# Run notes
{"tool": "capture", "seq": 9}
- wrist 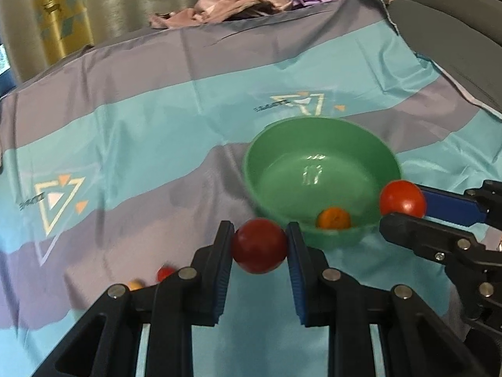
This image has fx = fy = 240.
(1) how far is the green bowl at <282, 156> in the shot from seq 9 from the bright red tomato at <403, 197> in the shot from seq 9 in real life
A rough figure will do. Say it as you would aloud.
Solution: two hundred sixty-five millimetres
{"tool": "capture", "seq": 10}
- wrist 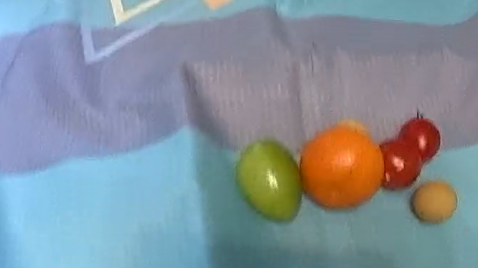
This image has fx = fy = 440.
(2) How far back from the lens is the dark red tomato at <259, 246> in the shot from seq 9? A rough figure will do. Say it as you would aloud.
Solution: one hundred two millimetres
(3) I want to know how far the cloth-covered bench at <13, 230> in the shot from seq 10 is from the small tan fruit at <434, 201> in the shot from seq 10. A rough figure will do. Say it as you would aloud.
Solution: two hundred thirty-two millimetres
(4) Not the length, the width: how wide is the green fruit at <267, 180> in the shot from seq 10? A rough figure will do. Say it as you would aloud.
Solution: thirty-four millimetres
